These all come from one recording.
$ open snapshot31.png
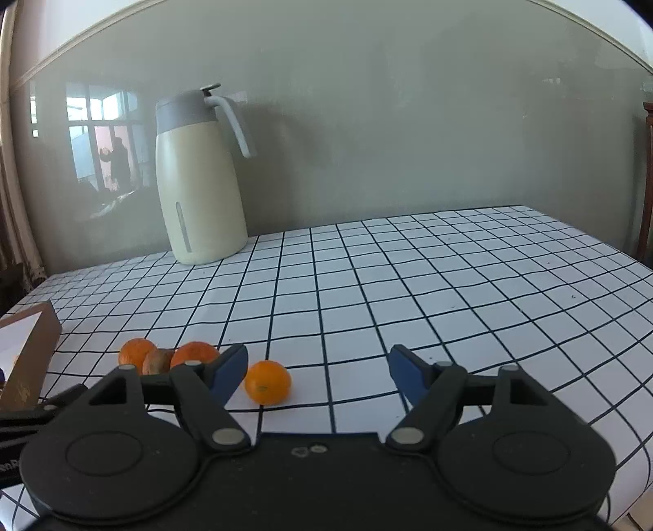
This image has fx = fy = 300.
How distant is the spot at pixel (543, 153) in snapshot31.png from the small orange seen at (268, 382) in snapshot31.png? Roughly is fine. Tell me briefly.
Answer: Straight line: 73 centimeters.
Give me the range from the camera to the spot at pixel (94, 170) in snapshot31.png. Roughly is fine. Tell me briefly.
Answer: Estimated at 49 centimeters.
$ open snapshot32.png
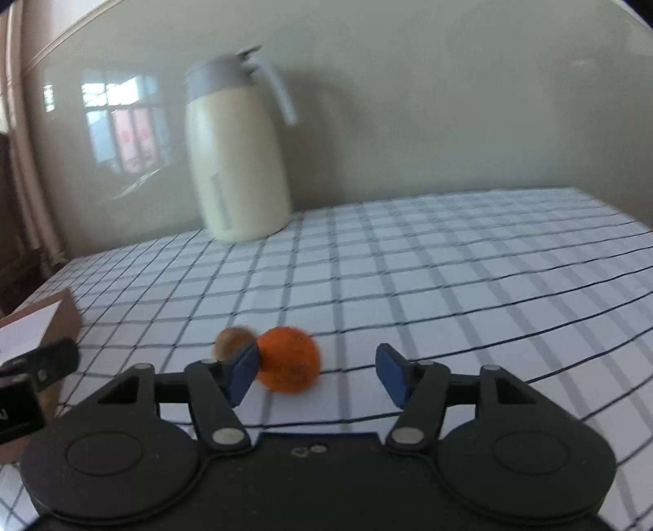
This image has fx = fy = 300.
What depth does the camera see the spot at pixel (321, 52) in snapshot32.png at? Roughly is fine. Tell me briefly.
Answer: I'd estimate 41 centimeters.
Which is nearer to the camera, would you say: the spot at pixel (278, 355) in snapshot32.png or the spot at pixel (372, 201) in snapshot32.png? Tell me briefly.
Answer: The spot at pixel (278, 355) in snapshot32.png sits closer.
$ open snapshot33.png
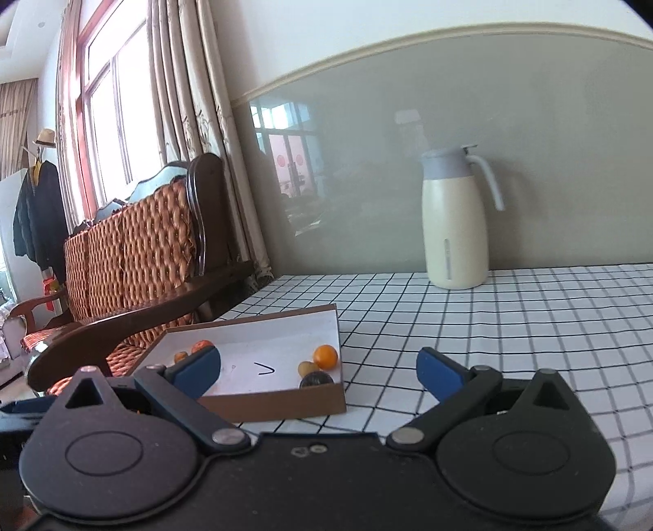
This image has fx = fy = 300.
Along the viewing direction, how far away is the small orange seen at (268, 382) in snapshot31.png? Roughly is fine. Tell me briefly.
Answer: About 18 centimeters.
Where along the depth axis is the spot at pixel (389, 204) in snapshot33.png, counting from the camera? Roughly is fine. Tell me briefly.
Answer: Maybe 70 centimeters.
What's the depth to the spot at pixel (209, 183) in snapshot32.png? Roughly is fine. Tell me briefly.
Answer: Roughly 38 centimeters from the viewpoint.
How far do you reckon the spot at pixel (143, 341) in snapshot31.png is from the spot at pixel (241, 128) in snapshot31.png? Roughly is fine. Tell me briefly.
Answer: Around 32 centimeters.
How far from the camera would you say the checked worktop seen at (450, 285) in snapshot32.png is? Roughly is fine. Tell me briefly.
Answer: It's roughly 26 centimeters from the lens.
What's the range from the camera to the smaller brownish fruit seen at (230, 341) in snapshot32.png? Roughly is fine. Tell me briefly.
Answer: Estimated at 19 centimeters.
